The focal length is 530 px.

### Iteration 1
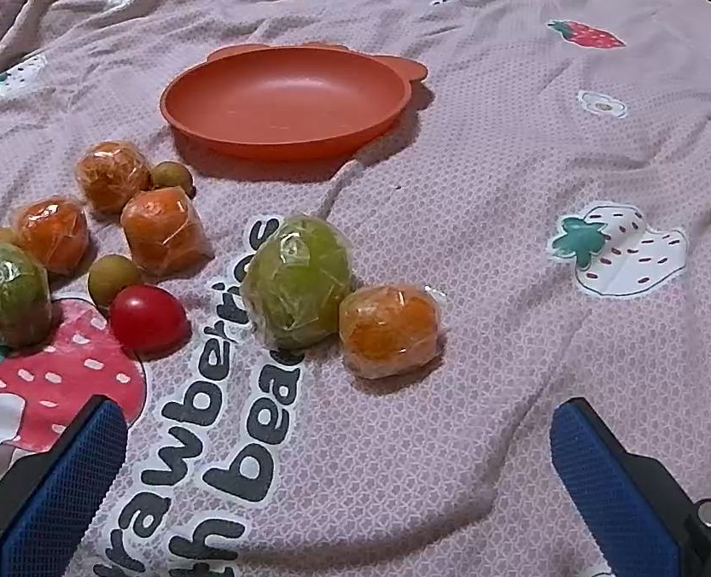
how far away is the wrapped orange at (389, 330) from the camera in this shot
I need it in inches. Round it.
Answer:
roughly 7 inches
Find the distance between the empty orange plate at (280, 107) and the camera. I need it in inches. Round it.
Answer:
roughly 13 inches
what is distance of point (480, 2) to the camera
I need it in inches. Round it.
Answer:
roughly 18 inches
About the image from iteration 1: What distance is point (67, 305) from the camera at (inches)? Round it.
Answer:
roughly 9 inches

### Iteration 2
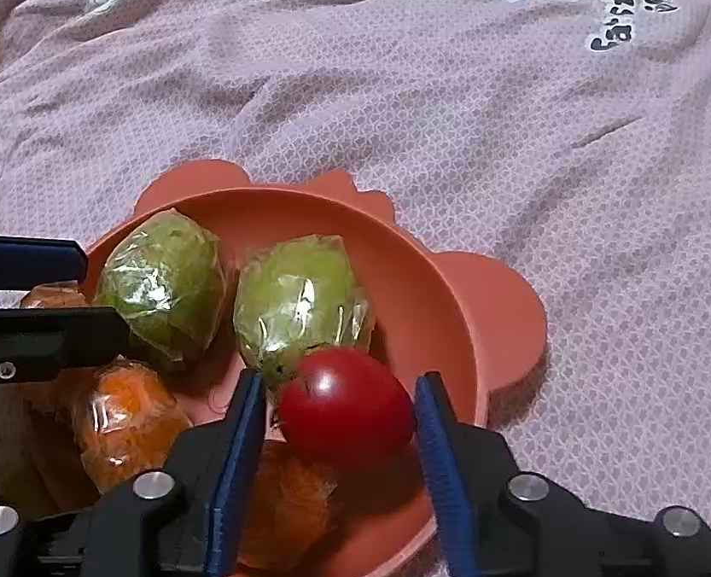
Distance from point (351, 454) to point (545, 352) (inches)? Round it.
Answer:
roughly 3 inches
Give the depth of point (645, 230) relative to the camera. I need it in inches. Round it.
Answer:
roughly 7 inches
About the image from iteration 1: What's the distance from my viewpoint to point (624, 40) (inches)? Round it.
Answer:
roughly 16 inches
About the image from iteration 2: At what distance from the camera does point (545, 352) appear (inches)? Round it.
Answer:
roughly 6 inches

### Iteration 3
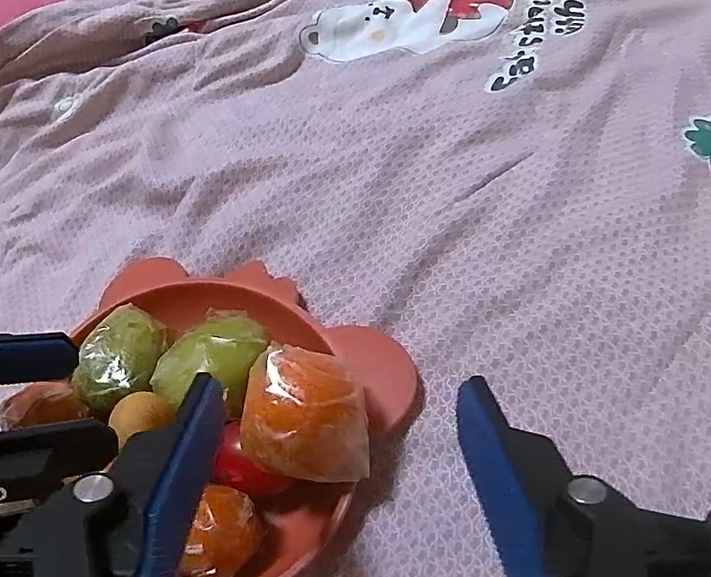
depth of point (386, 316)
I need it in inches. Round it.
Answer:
roughly 8 inches

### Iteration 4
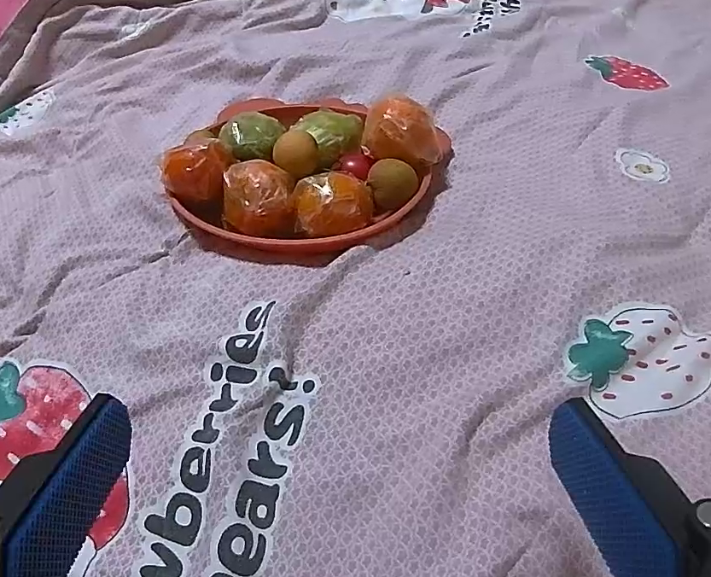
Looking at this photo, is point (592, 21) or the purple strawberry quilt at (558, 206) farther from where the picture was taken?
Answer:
point (592, 21)
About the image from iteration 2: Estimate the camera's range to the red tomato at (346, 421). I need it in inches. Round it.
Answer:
roughly 4 inches
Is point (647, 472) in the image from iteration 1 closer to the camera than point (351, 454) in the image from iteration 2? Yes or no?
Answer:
yes
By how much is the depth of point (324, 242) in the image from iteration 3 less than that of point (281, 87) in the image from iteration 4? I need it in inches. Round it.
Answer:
6 inches
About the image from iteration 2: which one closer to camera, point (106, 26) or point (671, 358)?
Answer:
point (671, 358)
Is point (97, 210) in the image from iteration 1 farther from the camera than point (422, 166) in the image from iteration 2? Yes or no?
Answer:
yes
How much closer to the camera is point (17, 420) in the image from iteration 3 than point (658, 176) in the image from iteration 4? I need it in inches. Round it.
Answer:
4 inches
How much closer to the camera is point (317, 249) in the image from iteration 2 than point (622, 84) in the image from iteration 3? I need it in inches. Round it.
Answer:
4 inches
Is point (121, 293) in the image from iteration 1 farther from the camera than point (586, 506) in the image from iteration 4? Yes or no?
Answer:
yes
